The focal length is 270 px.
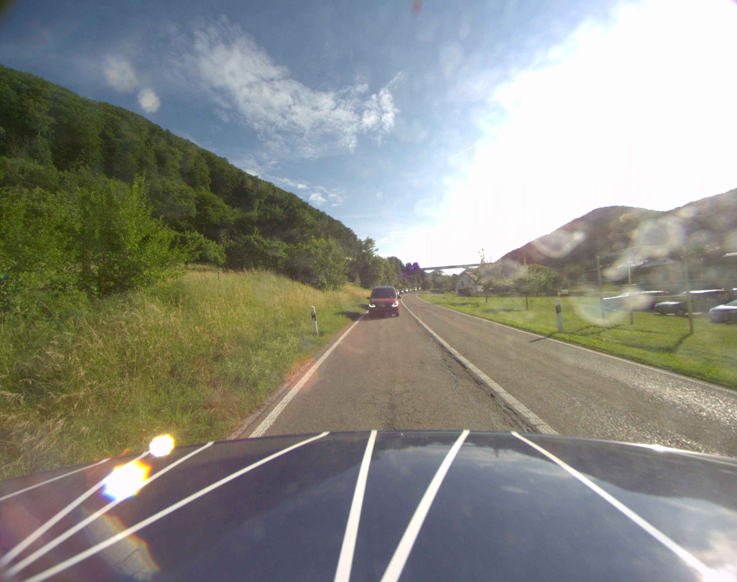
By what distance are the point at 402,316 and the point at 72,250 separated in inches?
533

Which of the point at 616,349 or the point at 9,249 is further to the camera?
the point at 616,349

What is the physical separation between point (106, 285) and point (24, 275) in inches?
86.4

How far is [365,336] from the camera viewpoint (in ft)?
32.5

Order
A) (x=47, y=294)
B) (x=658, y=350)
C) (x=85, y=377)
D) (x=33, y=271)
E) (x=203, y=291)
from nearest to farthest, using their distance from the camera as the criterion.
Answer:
(x=85, y=377)
(x=33, y=271)
(x=47, y=294)
(x=658, y=350)
(x=203, y=291)

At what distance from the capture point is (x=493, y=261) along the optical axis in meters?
33.8

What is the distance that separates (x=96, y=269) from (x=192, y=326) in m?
3.88

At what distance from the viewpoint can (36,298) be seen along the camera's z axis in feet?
20.4

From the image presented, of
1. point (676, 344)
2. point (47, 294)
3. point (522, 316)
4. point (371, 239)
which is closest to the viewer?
point (47, 294)

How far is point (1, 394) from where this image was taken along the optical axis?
131 inches

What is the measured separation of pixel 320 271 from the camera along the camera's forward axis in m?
27.3

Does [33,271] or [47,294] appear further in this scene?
[47,294]

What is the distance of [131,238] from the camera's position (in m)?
7.67

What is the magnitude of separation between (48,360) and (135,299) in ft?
13.4

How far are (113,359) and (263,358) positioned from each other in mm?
2441

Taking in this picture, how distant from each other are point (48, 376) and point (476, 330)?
1050cm

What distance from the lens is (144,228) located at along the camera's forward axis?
8.11 metres

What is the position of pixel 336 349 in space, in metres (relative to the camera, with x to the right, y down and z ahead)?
(-0.92, 1.68, 7.88)

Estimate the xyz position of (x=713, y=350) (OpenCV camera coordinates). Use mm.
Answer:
(9234, 1602, 7048)

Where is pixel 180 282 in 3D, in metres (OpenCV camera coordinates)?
(-7.25, -0.32, 10.75)

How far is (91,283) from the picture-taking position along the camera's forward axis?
24.3ft

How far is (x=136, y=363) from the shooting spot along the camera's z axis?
4.64 m
